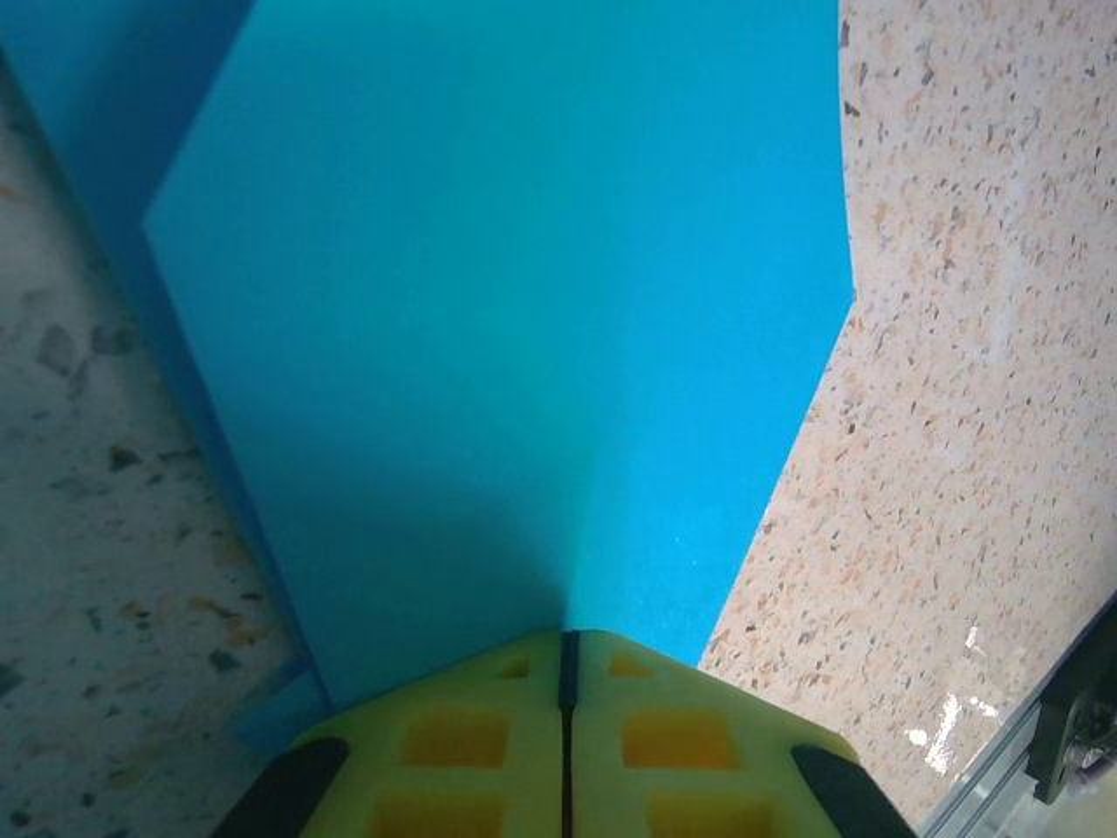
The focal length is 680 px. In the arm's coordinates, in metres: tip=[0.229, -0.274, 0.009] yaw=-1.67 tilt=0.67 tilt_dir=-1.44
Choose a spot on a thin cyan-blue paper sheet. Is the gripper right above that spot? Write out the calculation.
Thin cyan-blue paper sheet: pixel (501, 261)
Spot straight below the gripper: (564, 664)
Error right in the picture ~ -0.009 m
Error up in the picture ~ 0.055 m
Picture right, in the arm's axes = (cos(yaw), sin(yaw)) = (cos(-1.67), sin(-1.67)) = (-0.099, -0.995)
Picture up, in the arm's axes = (-sin(yaw), cos(yaw)) = (0.995, -0.099)
Move = error right * picture right + error up * picture up = -0.009 * (-0.099, -0.995) + 0.055 * (0.995, -0.099) = (0.056, 0.004) m
New position = tip + move = (0.229, -0.274) + (0.056, 0.004) = (0.285, -0.270) m
Length of the move = sqrt(0.056**2 + 0.004**2) = 0.056 m
Lined up (within 0.02 m)? 0.056 >= 0.02, so no
